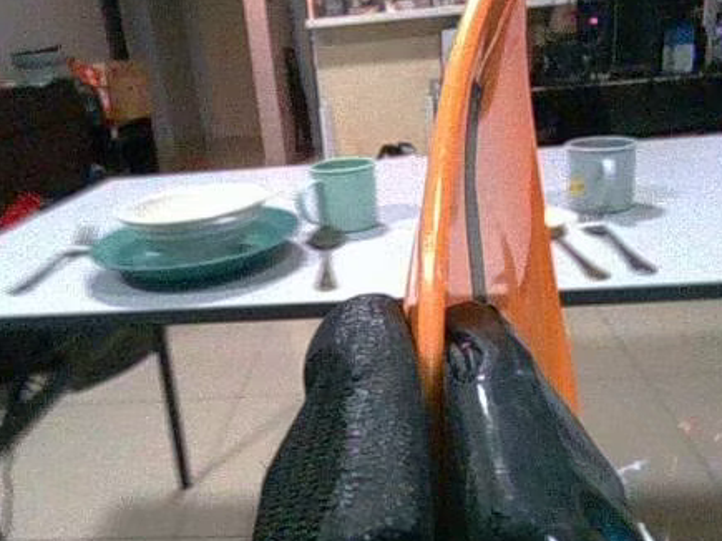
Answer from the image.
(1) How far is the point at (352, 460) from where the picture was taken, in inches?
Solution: 2.4
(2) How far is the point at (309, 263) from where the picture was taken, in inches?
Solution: 28.2
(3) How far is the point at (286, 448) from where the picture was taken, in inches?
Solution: 2.8
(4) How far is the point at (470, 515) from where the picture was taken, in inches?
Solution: 2.4
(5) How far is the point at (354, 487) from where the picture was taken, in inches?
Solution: 2.4
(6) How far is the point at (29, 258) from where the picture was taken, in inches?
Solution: 32.1
